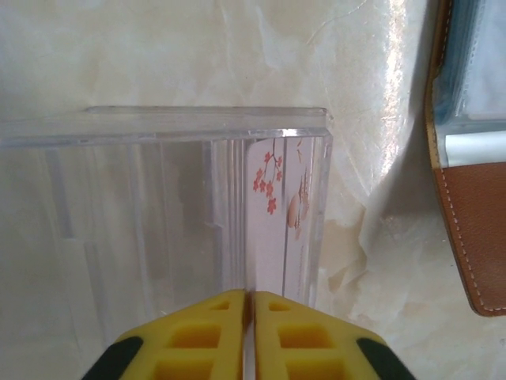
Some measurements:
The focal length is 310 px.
Operator: Would the brown cover at (471,191) have to shift to the right or to the left to be centred horizontally in the shot?
Robot: Left.
Operator: Which direction must the card holder at (466,83) be moved, horizontally, to be centred in the photograph?
Robot: Left.
Operator: Would a 110 mm advance along the gripper axis move the fingertips beyond the level of the card holder at (466,83)?
Robot: Yes.
Operator: Ignoring left and right, is the brown cover at (471,191) up or down from the card holder at (466,83) in the picture?
Robot: Down.
